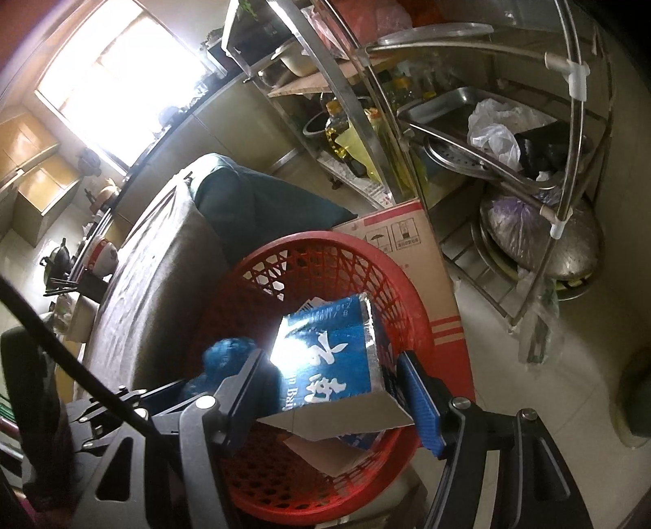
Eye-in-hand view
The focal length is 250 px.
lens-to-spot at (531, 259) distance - 14.0 inches.
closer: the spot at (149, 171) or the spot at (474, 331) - The spot at (474, 331).
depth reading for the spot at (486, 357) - 20.1 inches.
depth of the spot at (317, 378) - 4.0 inches.
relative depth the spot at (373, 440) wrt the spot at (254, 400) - 3.0 inches.
